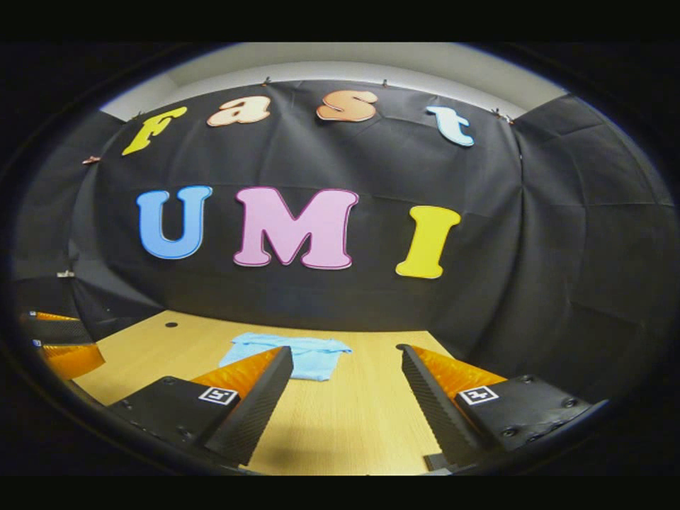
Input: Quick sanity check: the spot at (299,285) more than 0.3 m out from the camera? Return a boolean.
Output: true
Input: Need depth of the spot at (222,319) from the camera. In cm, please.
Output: 71.6 cm
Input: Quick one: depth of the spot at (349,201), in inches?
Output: 24.3 in
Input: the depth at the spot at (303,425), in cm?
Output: 27.9 cm
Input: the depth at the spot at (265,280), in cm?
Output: 67.8 cm
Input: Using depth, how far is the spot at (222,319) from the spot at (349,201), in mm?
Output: 680 mm
